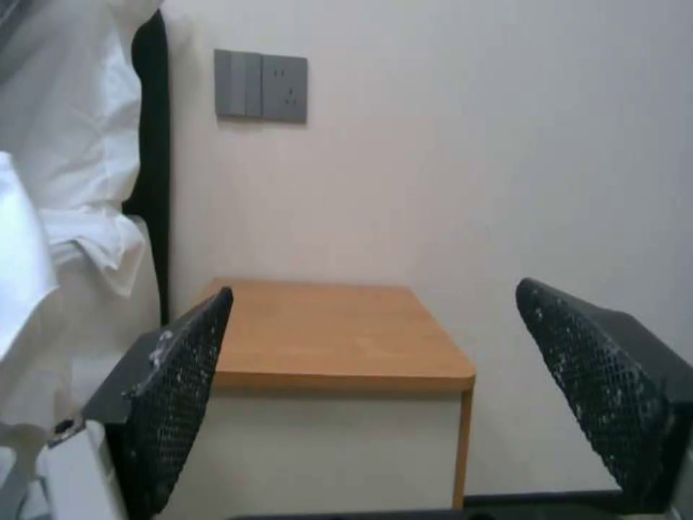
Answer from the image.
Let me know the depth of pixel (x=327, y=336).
488 mm
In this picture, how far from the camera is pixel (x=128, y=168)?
539 mm
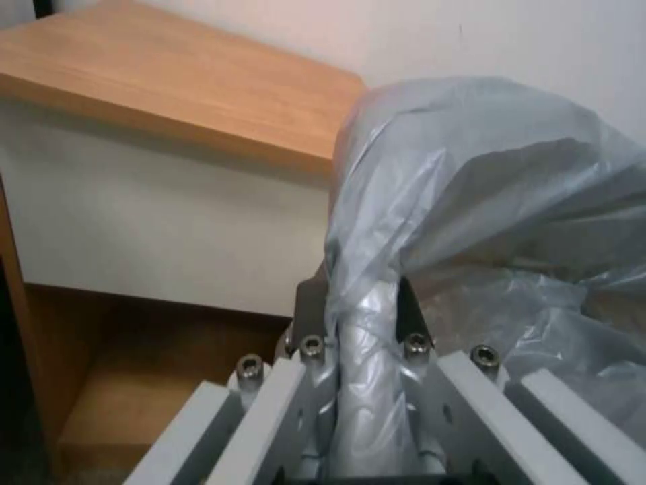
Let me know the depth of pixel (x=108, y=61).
313 mm
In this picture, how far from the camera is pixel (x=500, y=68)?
648 mm
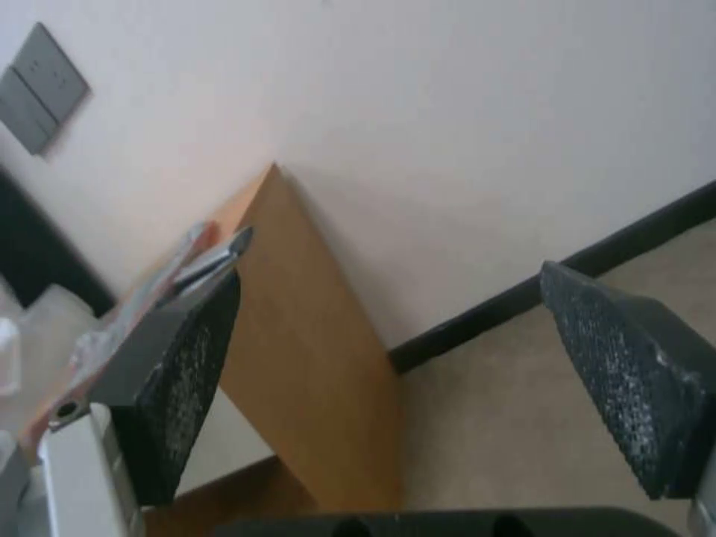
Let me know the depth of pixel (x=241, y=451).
439 mm
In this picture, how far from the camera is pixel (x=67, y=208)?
709 mm
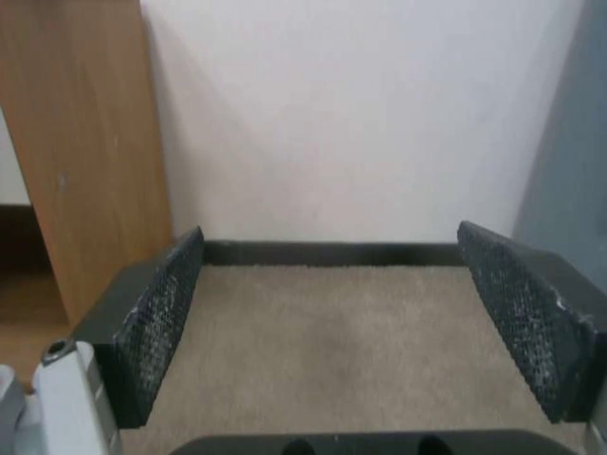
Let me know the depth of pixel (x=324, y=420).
506 mm
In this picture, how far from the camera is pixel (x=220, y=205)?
717 mm
